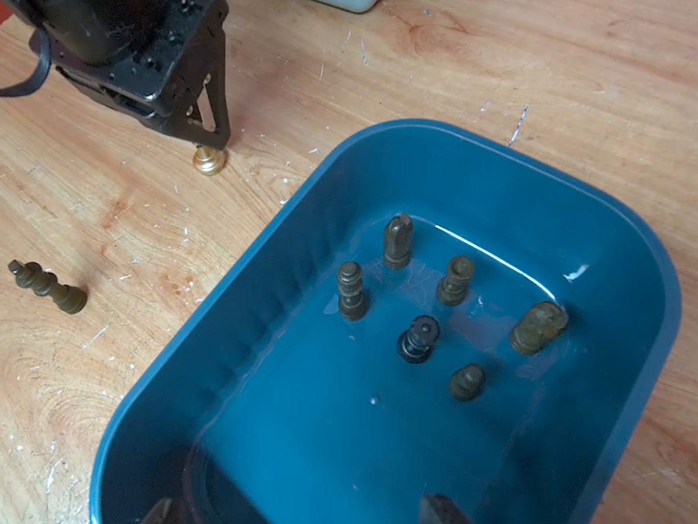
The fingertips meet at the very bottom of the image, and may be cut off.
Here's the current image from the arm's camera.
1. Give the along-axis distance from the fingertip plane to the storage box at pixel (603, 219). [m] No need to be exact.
It's 0.11m.
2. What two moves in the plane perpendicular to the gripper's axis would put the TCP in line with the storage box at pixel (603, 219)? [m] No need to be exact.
Move the gripper 0.14m to the right and 0.04m up.
